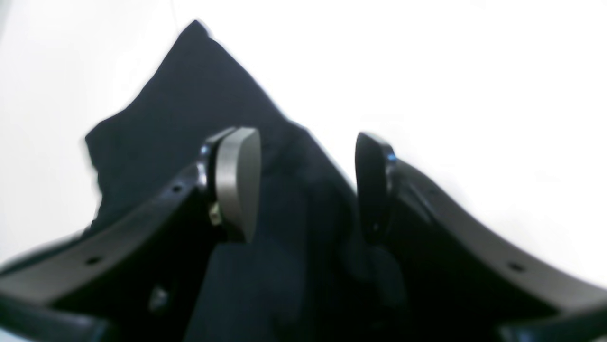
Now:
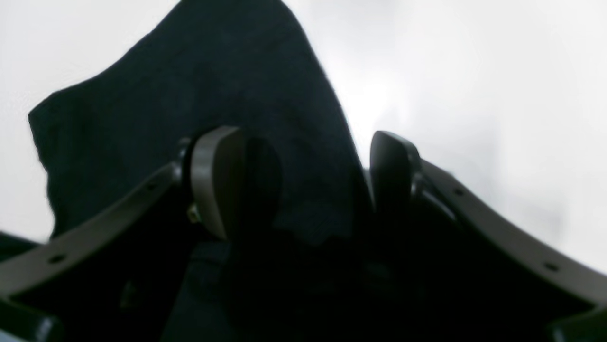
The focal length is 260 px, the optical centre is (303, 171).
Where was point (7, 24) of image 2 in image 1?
[74, 105]
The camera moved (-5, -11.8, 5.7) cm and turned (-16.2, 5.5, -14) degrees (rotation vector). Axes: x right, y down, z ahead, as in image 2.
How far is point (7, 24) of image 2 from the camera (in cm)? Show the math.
In image 1: (74, 105)
Lens distortion: too large to triangulate
Estimated depth ≈ 17.9 cm
